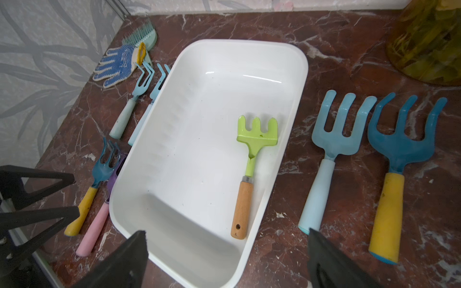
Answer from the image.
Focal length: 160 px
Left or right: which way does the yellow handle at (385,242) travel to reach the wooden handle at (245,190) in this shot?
left
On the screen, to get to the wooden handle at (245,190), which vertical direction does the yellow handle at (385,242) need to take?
up
